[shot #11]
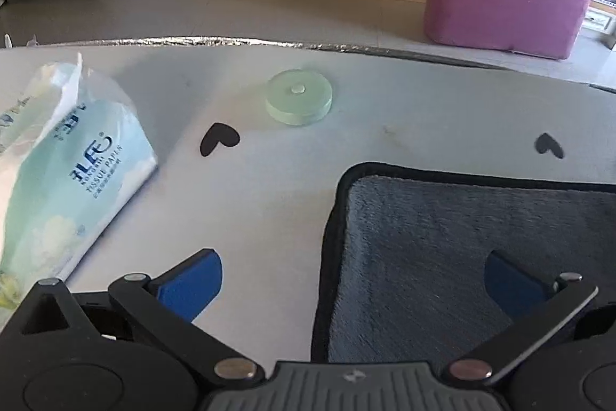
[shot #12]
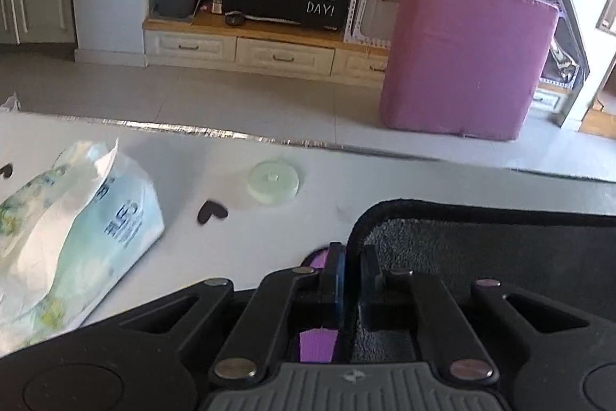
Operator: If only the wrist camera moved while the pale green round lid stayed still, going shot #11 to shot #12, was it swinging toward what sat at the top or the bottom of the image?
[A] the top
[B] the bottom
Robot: [A] the top
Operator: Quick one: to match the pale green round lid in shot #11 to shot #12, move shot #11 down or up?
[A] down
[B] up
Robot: [A] down
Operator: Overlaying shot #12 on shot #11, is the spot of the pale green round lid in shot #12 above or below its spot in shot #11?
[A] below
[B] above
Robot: [A] below
